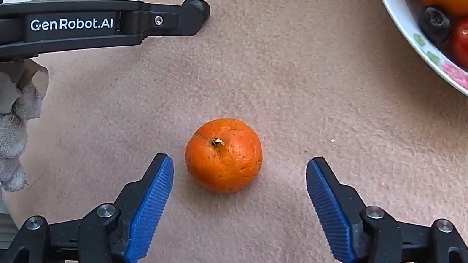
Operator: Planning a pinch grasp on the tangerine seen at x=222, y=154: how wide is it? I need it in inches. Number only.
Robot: 1.5
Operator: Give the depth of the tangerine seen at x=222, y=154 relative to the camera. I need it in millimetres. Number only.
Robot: 121
